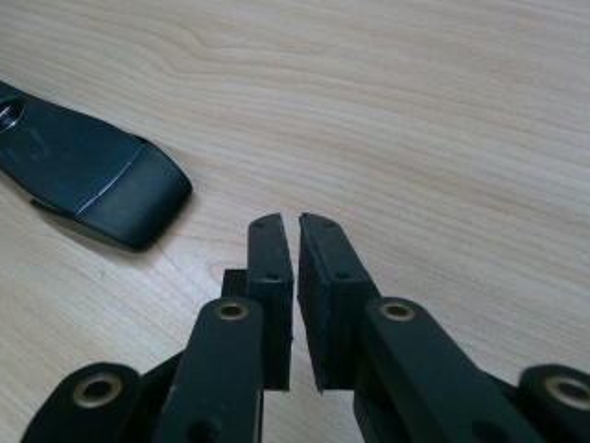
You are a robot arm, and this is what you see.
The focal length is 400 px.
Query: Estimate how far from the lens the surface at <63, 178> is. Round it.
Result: 16 cm
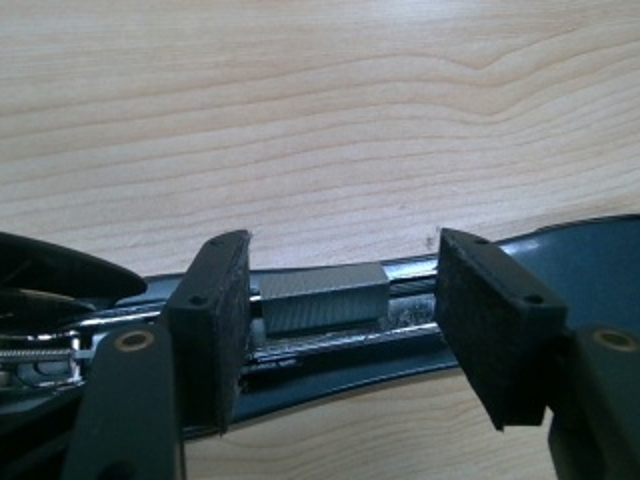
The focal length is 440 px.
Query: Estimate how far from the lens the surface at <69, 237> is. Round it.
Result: 16 cm
